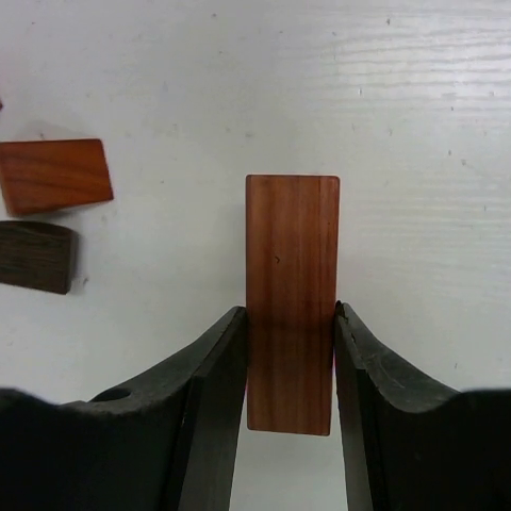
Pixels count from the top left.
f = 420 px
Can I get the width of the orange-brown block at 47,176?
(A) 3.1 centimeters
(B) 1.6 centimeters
(A)
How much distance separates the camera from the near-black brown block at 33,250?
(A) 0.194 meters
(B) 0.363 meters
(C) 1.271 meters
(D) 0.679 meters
(A)
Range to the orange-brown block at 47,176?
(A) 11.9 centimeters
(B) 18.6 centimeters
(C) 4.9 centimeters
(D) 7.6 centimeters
(B)
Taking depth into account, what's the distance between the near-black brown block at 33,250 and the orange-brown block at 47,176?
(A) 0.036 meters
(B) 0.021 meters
(A)
